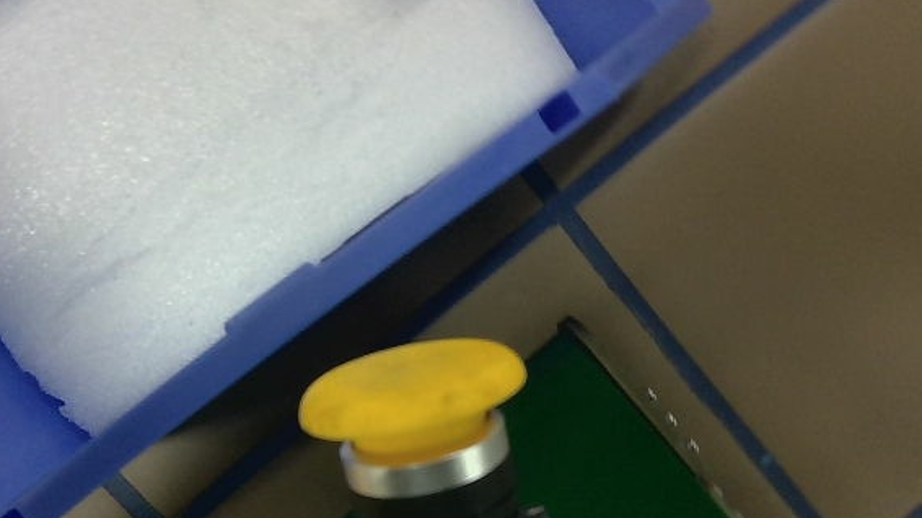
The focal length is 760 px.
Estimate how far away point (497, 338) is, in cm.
35.8
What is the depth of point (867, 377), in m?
0.376
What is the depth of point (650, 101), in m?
0.352
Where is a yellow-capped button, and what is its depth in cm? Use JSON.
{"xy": [412, 401], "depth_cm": 13.5}
